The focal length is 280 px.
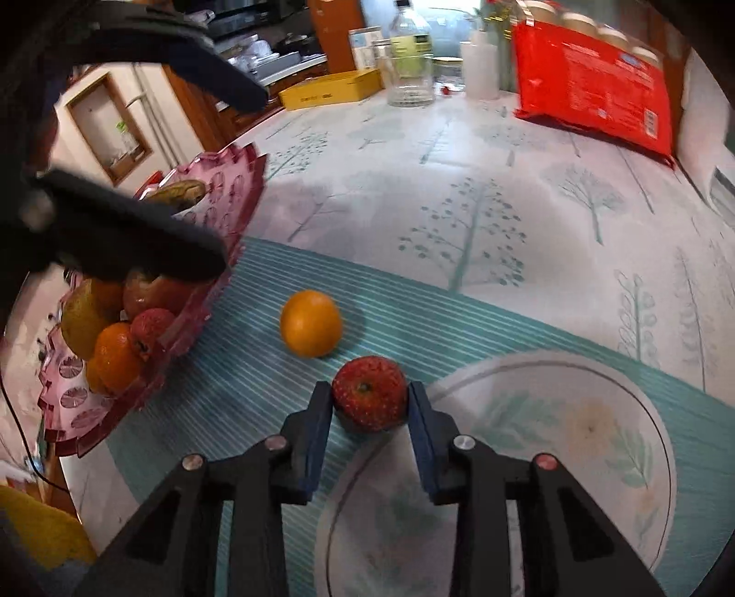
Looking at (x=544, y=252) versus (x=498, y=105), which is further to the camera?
(x=498, y=105)

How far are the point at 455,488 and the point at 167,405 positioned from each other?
0.609 feet

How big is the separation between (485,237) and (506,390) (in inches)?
4.07

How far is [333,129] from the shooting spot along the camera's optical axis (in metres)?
0.323

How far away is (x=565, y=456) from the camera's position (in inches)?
3.81

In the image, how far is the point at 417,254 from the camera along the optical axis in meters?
0.175

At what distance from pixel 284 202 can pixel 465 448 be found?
24.6cm

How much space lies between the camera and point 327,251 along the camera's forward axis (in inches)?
7.55

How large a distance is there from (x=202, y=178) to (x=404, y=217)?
0.637ft

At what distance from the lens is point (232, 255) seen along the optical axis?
0.337ft

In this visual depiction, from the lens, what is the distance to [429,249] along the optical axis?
0.176 meters

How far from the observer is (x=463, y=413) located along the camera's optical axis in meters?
0.121

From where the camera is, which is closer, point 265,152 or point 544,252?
point 544,252

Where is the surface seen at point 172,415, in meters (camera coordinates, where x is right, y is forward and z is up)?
(-0.132, 0.147, -0.067)

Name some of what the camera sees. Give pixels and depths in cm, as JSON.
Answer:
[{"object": "counter", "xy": [459, 193], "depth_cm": 20.1}]

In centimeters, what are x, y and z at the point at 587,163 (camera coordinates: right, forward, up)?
(24.5, 20.6, 17.1)

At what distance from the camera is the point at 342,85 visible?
37.1cm
